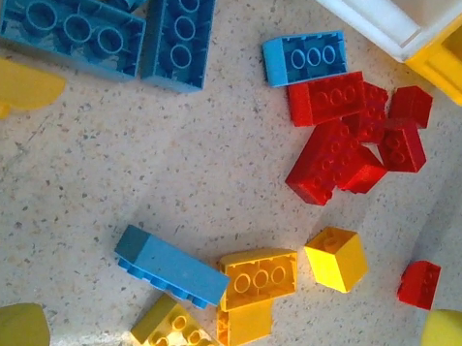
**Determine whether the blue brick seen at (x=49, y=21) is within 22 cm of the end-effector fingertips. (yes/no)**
yes

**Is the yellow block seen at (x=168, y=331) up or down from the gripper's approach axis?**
down

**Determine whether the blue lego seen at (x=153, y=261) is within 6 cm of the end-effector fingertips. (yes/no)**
no

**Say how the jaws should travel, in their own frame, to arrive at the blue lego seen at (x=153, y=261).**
left: 4.3 cm / down: 5.4 cm / forward: 9.5 cm

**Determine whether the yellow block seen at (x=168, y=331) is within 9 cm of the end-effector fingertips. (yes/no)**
no

